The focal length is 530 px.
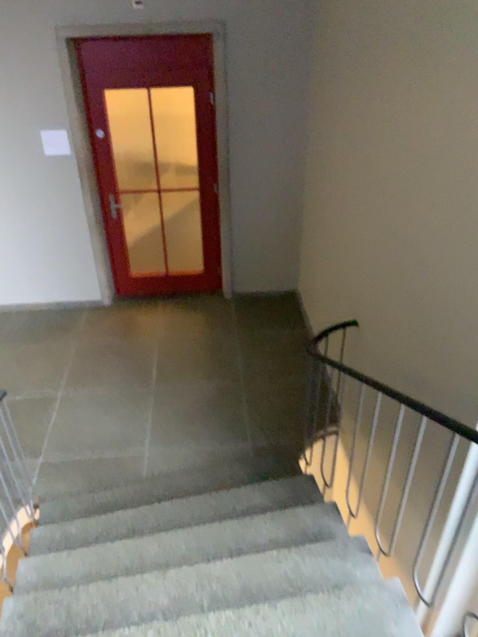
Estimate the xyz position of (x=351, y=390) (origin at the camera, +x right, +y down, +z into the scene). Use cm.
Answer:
(72, 50, 340)

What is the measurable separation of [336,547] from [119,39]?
3.89 metres

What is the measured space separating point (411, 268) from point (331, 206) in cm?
153

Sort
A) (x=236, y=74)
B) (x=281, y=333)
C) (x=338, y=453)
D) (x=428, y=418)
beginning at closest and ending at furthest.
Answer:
(x=428, y=418) → (x=338, y=453) → (x=236, y=74) → (x=281, y=333)

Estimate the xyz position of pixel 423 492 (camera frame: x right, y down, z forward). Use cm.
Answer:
(85, 83, 245)

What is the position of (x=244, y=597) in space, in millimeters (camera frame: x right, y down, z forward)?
(24, 1159, 2170)

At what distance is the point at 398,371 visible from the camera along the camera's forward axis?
2.70 metres

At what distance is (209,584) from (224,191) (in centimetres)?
345

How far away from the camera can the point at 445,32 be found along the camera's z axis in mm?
2010

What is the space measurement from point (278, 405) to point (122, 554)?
5.94 ft

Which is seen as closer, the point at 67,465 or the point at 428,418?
the point at 428,418

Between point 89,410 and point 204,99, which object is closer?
point 89,410

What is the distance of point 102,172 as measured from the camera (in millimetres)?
4824

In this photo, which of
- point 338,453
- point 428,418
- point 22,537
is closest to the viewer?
point 428,418

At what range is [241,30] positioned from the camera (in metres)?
4.16

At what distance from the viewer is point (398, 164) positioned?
2.56m

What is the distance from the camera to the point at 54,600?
89.1 inches

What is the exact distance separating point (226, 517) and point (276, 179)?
3040mm

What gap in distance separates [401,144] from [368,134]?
0.50m

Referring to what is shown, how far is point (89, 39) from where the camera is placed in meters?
4.16

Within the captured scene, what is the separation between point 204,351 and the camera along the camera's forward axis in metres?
4.71

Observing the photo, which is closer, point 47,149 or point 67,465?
point 67,465

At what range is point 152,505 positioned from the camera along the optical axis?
3098mm
